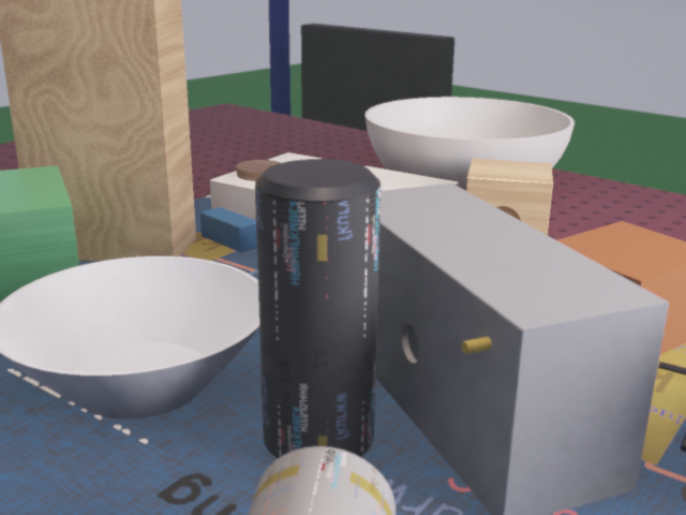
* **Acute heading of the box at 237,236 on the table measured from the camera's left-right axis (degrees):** 45
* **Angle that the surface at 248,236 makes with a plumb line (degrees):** 0
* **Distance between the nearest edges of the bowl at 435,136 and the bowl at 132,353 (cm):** 26.2
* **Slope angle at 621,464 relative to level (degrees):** 90
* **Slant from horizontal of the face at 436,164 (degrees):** 70
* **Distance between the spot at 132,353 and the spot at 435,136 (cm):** 32.8
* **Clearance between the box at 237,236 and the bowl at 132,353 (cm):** 12.9
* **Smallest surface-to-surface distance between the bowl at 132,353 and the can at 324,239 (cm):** 1.4
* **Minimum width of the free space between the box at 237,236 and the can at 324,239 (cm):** 22.9
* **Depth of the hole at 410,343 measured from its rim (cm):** 0.3
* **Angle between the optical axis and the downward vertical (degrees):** 68
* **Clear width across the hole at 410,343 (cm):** 1.9
